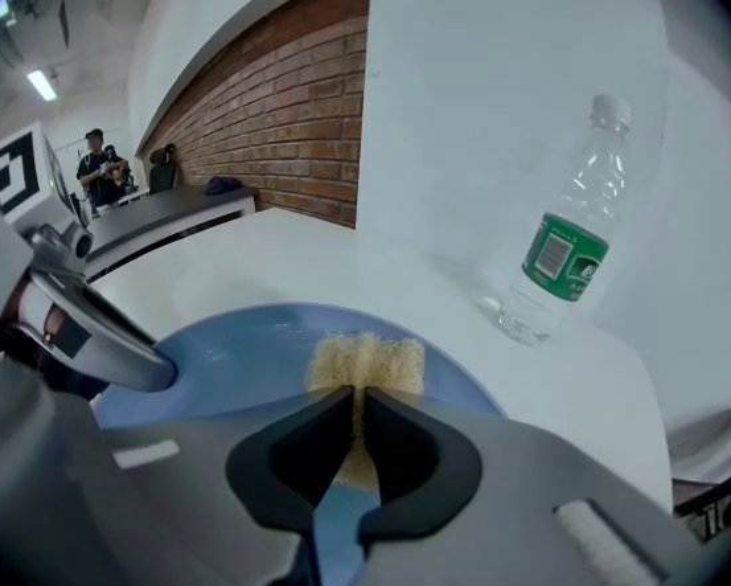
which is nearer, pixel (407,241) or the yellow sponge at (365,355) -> yellow sponge at (365,355)
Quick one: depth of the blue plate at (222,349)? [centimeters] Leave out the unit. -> 12.5
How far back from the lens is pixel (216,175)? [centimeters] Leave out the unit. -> 88.3
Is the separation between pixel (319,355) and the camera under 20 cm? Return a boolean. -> true
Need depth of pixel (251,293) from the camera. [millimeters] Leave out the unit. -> 210
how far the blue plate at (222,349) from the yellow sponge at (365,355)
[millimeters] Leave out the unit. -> 105
